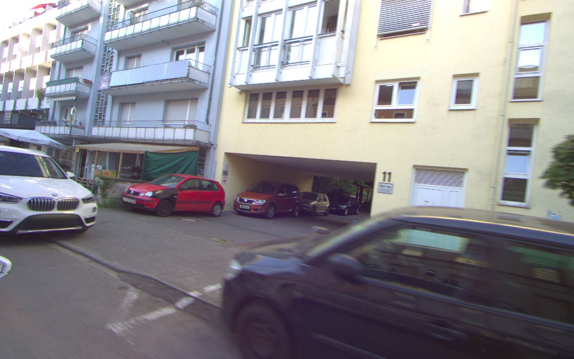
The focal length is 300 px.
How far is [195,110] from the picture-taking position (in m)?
15.1

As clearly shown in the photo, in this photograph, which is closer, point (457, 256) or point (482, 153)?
point (457, 256)

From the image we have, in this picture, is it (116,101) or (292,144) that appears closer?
(292,144)

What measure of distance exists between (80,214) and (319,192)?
18.6m

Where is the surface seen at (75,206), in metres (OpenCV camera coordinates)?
(-3.98, 0.34, 5.52)

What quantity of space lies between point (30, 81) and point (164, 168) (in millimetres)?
41551

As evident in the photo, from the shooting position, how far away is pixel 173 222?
356 inches

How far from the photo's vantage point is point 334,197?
25.7 m

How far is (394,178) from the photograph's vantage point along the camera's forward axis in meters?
9.67

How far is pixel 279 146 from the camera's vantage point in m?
12.1

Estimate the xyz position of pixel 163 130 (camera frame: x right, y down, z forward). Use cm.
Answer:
(-608, -265, 1434)

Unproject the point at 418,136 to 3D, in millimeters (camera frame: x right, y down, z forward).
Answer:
(4154, -1554, 9391)

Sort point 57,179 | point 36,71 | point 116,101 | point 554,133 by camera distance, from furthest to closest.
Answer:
point 36,71, point 116,101, point 554,133, point 57,179

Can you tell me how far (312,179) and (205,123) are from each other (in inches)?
375

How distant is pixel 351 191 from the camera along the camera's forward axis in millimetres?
23838

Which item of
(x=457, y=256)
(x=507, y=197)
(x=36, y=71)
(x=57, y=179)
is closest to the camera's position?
(x=457, y=256)

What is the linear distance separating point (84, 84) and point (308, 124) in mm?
17128

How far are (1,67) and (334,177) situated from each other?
5375 cm

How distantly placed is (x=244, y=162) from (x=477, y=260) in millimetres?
12942

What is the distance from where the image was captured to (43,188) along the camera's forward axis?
17.5ft

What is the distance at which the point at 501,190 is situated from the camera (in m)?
8.39

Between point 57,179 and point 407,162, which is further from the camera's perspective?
point 407,162

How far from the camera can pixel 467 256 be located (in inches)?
111
